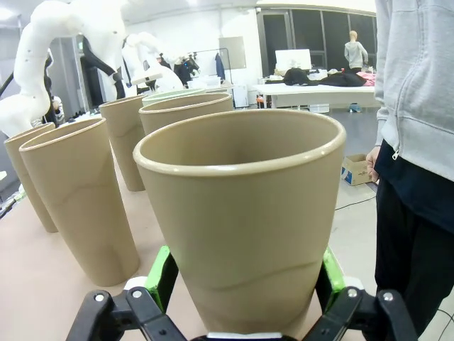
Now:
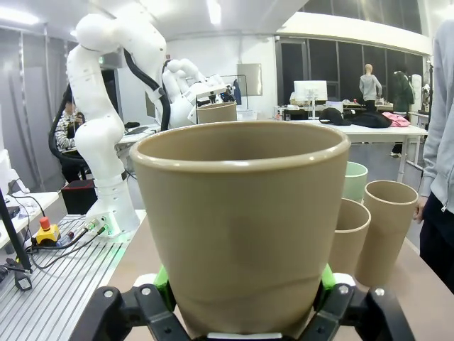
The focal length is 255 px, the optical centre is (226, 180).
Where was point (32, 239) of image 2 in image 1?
out of view
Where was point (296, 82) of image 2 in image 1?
[277, 52]
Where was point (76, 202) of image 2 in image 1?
hidden
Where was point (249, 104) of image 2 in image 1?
[233, 78]
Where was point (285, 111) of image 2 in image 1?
[267, 82]
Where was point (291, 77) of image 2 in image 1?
[275, 48]
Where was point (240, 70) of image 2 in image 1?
[221, 44]
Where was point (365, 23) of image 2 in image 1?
out of view
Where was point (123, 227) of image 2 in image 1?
hidden
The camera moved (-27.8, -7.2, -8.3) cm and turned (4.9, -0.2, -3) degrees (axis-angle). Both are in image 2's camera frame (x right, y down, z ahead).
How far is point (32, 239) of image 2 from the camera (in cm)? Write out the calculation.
In image 1: out of view, so can't triangulate
Depth ≈ 75.9 cm
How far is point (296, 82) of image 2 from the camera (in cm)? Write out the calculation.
In image 1: (277, 52)
Lens distortion: too large to triangulate
Depth ≈ 525.8 cm
